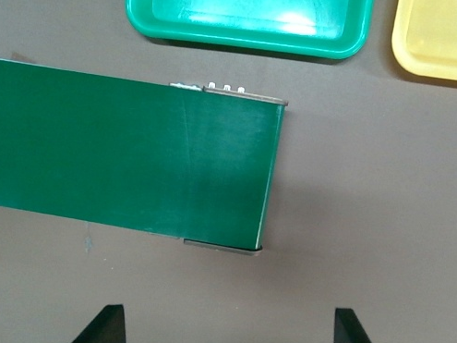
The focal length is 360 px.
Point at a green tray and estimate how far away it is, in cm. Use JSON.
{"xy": [302, 8], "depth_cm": 38.2}
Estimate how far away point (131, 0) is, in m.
0.37
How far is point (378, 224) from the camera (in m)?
0.43
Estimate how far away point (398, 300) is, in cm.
44.9
